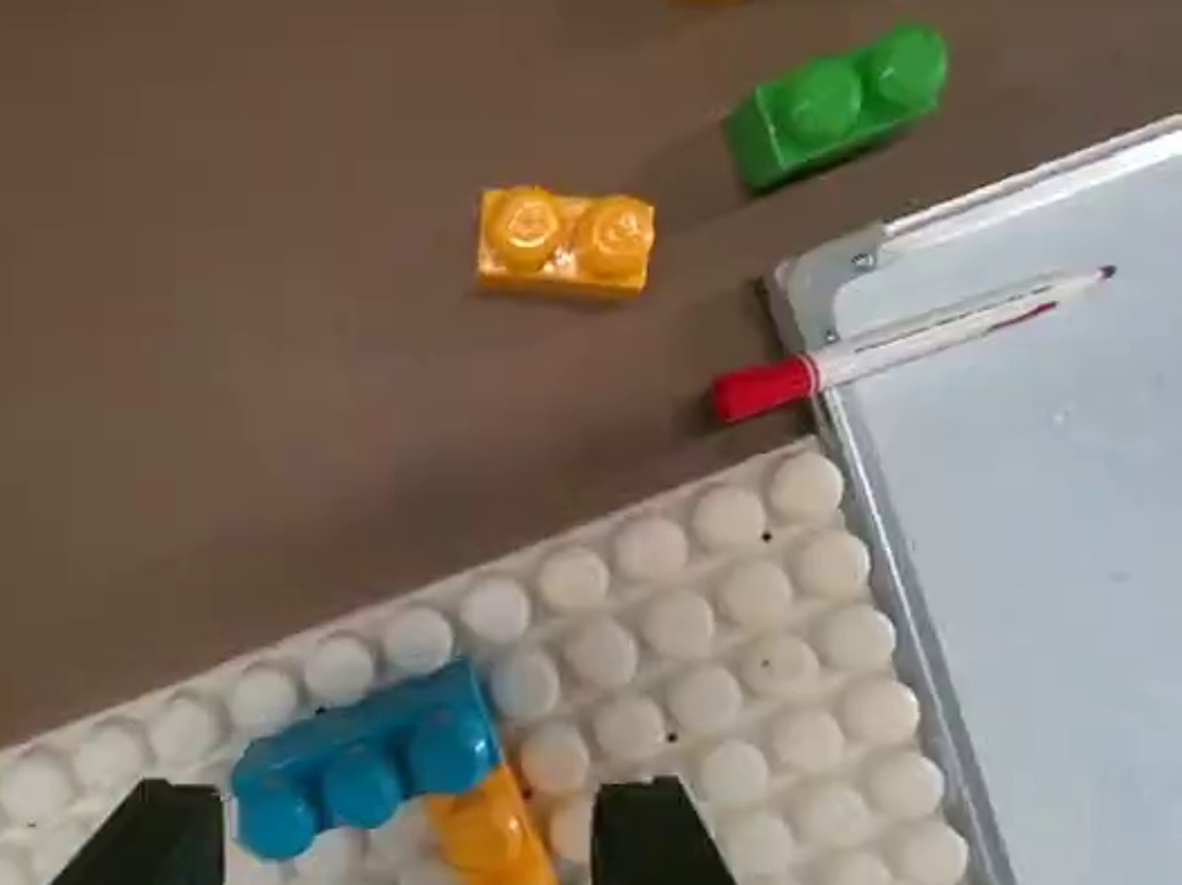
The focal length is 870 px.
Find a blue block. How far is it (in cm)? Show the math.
Position in the image: (421, 737)
Endpoints: (239, 811), (488, 715)
Apparent size = √((488 − 239)² + (811 − 715)²) = 267 px
Physical size ≈ 9.1 cm
Distance = focal length × physical size / apparent size = 870 × 9.1 / 267 = 29.7 cm
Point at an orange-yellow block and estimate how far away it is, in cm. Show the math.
Position in the image: (486, 829)
Endpoints: (462, 881), (543, 846)
Apparent size = √((543 − 462)² + (881 − 846)²) = 88 px
Physical size ≈ 3.1 cm
Distance = focal length × physical size / apparent size = 870 × 3.1 / 88 = 30.6 cm
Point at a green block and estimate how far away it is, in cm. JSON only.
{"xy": [834, 108], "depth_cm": 29.5}
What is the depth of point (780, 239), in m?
0.354
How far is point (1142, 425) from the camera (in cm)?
34.1
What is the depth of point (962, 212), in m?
0.326
